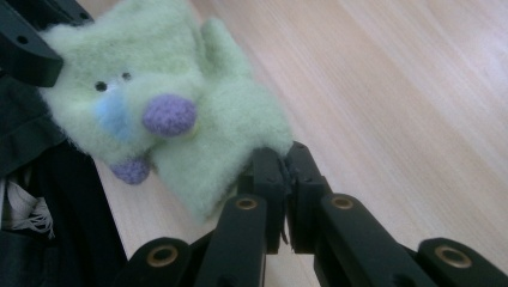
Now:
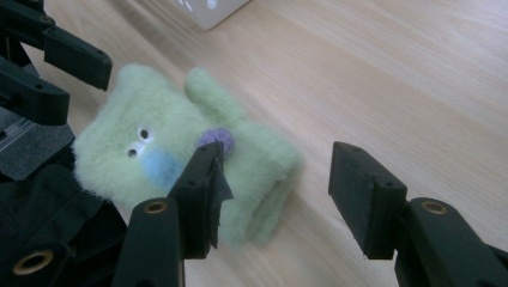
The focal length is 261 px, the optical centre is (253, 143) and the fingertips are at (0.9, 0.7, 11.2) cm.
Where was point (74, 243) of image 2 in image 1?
[30, 164]
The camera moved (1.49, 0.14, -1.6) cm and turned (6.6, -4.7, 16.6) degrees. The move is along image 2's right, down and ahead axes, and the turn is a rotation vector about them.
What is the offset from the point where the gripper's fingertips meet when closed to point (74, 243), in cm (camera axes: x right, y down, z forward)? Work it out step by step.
Match in image 1: (30, 164)
Lens distortion: small
With the camera's turn undone = (30, 164) rotated by (-6.6, 4.7, -16.6) degrees = (77, 250)
Shift in y = 250 − 243 = 7 px, too small to triangulate
Estimated depth ≈ 24.8 cm
Right of the camera = (x − centre x) × depth / focal length = (74 − 253) × 24.8 / 261 = -17.0 cm
Down from the camera = (y − centre y) × depth / focal length = (243 − 143) × 24.8 / 261 = 9.5 cm
From the fingertips = (right, down, depth) − fingertips = (-17.0, 9.5, 24.8) − (0.9, 0.7, 11.2) = (-17.9, 8.8, 13.6) cm
If I closed now, would that point be between the fingertips? no
